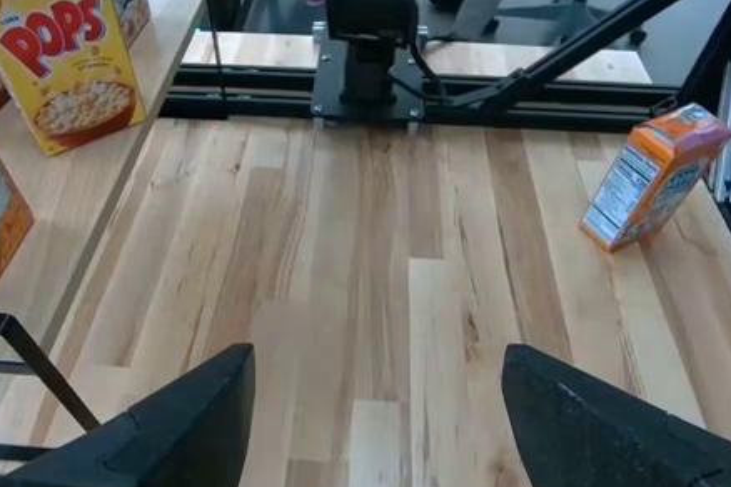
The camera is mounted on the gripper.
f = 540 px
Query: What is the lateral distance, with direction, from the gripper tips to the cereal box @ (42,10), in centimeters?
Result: With respect to the gripper tips, the lateral displacement of the cereal box @ (42,10) is 18.2 cm to the left.
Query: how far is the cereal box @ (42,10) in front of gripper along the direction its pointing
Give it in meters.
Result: Moving straight along its axis, the tool tip reaches the level of the cereal box @ (42,10) after 0.246 m.
